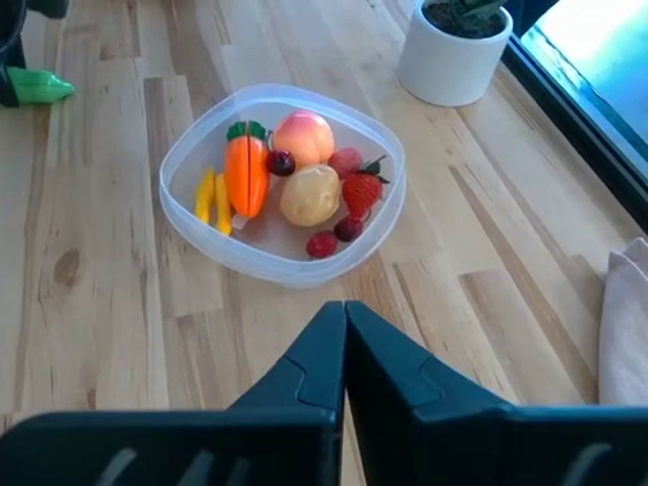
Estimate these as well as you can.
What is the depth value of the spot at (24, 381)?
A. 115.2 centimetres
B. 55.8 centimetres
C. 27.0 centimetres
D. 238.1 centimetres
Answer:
C
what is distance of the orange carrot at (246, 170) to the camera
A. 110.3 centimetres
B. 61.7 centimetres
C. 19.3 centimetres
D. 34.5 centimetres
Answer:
D
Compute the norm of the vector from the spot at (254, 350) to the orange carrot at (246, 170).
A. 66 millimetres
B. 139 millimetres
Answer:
B
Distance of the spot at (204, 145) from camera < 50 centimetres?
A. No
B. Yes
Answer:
B
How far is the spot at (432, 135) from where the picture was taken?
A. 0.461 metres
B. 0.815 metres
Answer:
A
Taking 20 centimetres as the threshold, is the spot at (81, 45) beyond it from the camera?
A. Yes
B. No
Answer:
A
